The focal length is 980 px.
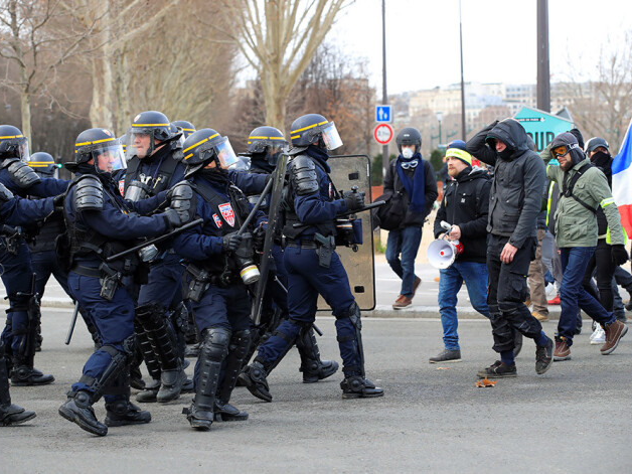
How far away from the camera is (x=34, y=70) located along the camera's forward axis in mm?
18939

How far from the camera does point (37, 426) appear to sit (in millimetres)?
6205

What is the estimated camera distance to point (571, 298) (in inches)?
321

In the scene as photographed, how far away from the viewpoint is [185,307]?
25.5ft

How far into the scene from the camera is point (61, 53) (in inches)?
839

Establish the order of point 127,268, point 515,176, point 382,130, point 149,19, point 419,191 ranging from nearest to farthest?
point 127,268 < point 515,176 < point 419,191 < point 382,130 < point 149,19

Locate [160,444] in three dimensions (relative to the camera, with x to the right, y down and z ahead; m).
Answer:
(-0.89, 1.18, 5.57)

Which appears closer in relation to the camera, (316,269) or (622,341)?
(316,269)

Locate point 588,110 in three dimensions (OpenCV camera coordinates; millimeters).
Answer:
(13664, -6365, 48958)

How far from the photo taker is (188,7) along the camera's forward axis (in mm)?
32232

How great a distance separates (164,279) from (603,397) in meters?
3.20

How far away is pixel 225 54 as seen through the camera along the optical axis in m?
48.5

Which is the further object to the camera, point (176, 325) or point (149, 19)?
point (149, 19)

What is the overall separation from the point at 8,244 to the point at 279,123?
17726 mm

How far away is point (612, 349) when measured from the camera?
27.6ft

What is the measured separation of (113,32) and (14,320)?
55.1 feet

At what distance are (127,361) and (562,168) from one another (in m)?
4.19

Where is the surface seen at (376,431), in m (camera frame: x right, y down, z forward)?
(0.36, 1.15, 5.78)

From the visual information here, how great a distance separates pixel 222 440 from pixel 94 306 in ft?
3.75

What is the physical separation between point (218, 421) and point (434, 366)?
2509 mm

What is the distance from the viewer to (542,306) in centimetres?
1088

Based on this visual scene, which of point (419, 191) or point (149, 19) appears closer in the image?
point (419, 191)

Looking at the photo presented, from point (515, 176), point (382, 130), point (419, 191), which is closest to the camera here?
point (515, 176)
